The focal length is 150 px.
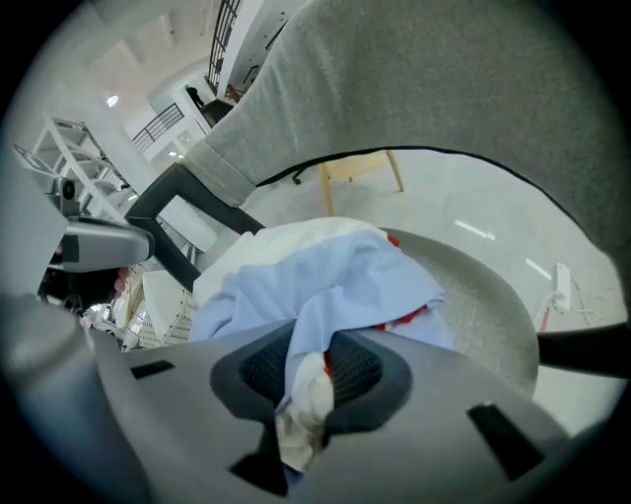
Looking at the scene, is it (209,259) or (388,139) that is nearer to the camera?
(388,139)

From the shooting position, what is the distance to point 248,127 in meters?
0.157

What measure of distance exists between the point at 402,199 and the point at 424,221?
21.3cm

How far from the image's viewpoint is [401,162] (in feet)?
3.321

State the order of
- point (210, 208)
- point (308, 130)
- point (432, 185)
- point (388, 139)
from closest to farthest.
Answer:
1. point (388, 139)
2. point (308, 130)
3. point (210, 208)
4. point (432, 185)

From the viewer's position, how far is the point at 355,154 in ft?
0.617

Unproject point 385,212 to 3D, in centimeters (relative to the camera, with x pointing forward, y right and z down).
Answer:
(78.4, 39.4, -21.4)

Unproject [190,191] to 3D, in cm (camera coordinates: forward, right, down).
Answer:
(16.9, -18.1, -8.5)

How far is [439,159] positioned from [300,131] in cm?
133.9

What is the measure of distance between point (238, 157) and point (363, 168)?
608mm

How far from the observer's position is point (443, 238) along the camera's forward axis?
0.561 meters

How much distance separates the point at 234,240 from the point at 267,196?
0.645 metres

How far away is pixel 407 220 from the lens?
693 millimetres

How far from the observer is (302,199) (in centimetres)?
122.5

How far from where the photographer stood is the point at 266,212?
135.2 cm

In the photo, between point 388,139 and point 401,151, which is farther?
point 401,151

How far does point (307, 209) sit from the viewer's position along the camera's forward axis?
1.099 m

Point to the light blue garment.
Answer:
(325, 285)
